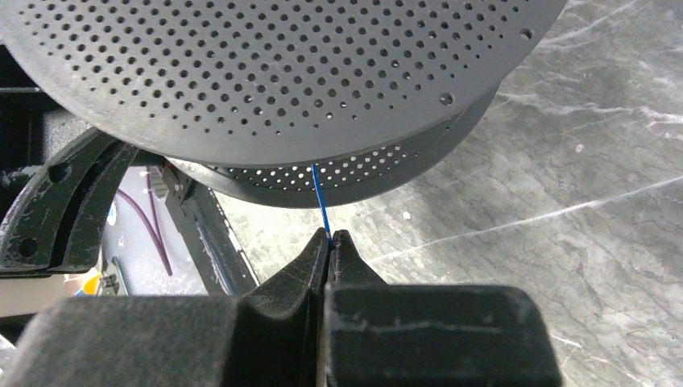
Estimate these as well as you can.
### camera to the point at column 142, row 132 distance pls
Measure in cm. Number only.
9.3

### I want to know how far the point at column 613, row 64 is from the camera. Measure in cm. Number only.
19.8

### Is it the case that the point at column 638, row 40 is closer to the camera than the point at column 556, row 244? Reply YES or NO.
YES

